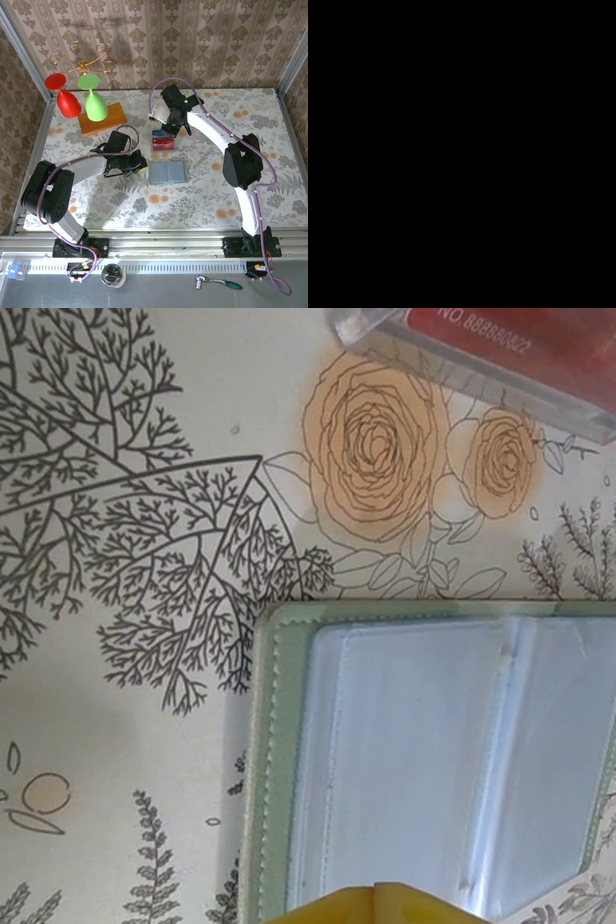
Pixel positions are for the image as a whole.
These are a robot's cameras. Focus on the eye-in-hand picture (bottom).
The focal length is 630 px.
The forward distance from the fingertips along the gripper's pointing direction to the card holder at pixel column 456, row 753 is 7 cm.
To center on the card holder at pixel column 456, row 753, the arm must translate right.
